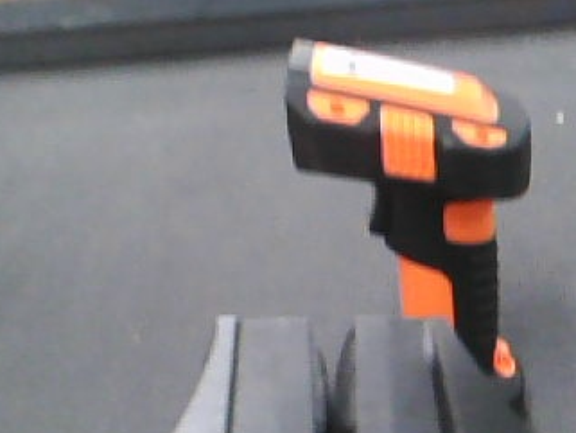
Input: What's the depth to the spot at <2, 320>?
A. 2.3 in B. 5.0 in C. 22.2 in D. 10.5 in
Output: C. 22.2 in
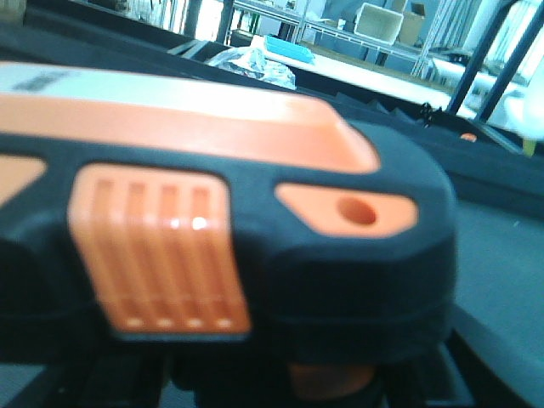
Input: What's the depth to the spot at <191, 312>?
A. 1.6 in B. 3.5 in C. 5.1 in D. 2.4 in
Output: D. 2.4 in
